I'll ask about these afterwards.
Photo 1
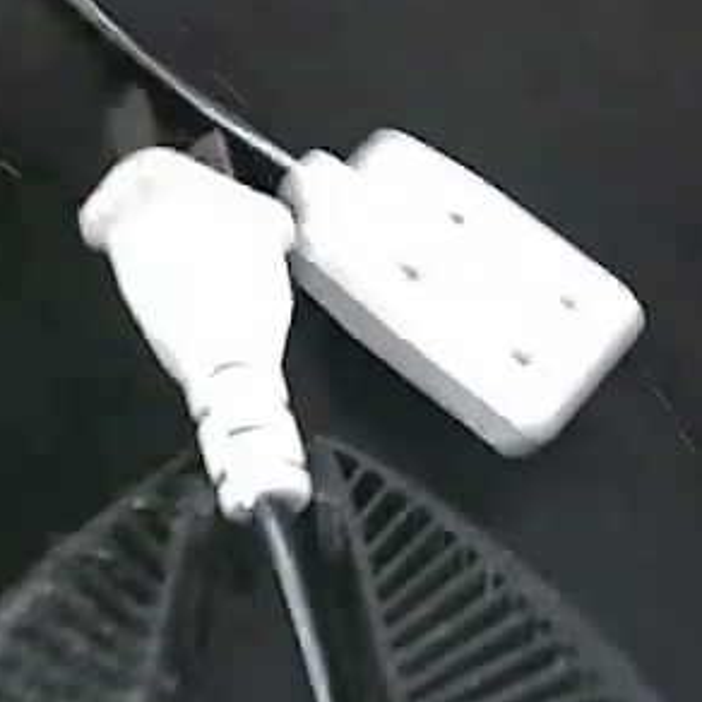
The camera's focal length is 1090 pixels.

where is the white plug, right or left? left
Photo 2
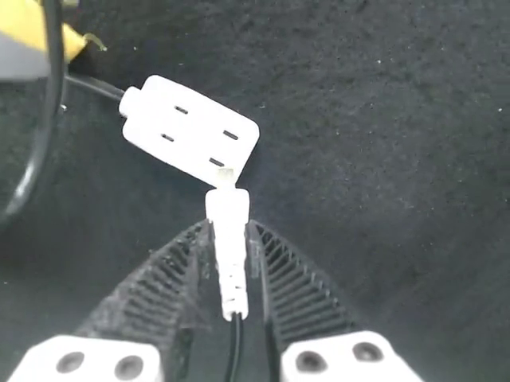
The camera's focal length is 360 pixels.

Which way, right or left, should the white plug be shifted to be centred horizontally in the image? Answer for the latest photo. right
